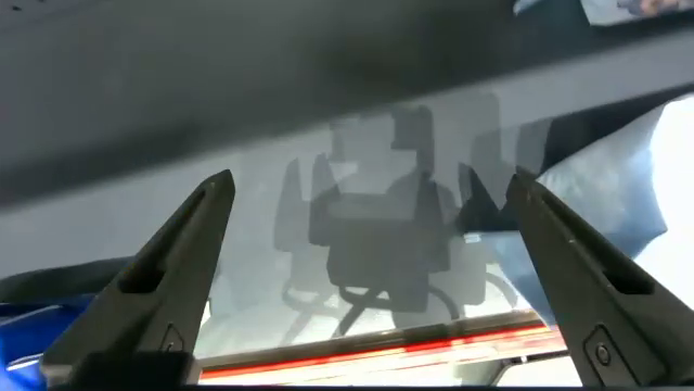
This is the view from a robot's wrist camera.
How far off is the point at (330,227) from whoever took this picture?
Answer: ~22.4 centimetres
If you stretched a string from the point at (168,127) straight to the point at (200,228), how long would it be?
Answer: ~19.7 centimetres
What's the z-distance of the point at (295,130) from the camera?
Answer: ~24.3 centimetres
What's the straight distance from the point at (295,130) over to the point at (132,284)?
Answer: ~17.2 centimetres
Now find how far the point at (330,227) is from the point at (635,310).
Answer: ~16.7 centimetres
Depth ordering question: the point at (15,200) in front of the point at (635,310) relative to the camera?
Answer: No
